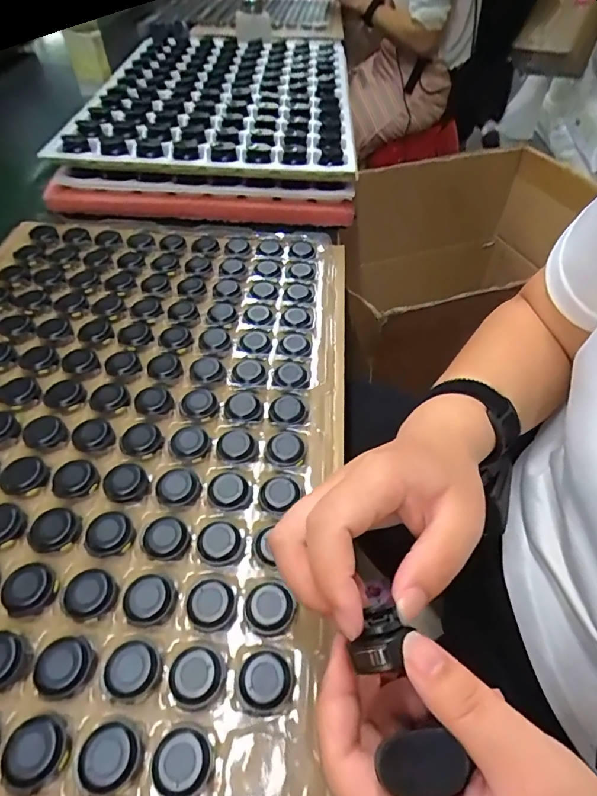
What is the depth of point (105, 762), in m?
0.22
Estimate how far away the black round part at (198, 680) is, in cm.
24.4
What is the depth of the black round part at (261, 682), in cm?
24.4
